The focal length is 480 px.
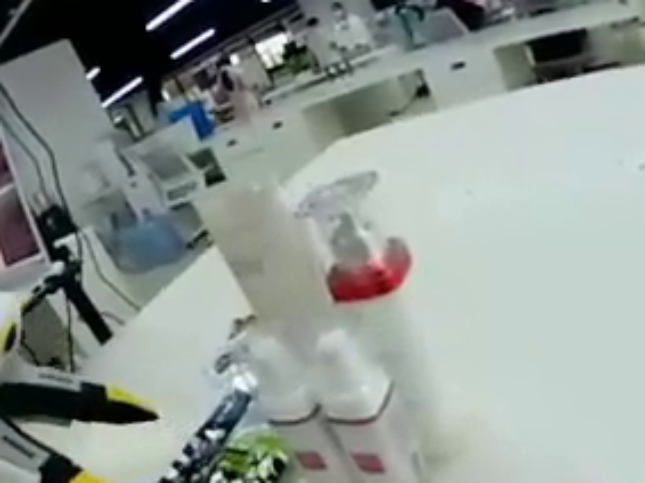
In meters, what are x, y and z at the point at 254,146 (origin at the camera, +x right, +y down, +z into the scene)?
(-0.419, -0.598, 2.942)

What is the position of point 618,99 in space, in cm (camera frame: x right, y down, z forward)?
(52.5, -26.1, 70.1)

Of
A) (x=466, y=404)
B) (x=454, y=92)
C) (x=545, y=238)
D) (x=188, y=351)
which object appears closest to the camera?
(x=466, y=404)

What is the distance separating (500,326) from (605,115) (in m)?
0.52

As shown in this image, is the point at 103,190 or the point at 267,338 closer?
the point at 267,338

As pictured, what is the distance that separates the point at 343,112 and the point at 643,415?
10.028 ft

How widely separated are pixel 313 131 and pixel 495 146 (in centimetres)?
215.4

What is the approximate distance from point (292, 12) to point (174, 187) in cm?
276.6

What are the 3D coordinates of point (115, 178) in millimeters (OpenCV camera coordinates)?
(-1742, -565, 3778)

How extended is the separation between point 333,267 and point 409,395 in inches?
2.91

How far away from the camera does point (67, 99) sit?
404.8cm

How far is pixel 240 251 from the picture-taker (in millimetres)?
250

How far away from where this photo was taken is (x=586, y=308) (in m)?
0.31

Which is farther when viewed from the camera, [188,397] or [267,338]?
[188,397]

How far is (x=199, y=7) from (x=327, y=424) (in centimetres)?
573.0

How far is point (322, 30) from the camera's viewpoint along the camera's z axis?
196.81 inches

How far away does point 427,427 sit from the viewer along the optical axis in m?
0.24

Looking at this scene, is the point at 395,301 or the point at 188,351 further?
the point at 188,351

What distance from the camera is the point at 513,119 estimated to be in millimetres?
824

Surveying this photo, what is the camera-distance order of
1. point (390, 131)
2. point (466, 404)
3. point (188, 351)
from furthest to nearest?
point (390, 131)
point (188, 351)
point (466, 404)

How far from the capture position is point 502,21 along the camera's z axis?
345.7 cm

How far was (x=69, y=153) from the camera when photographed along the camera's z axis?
3976 millimetres

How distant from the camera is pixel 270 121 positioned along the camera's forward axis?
9.282 ft
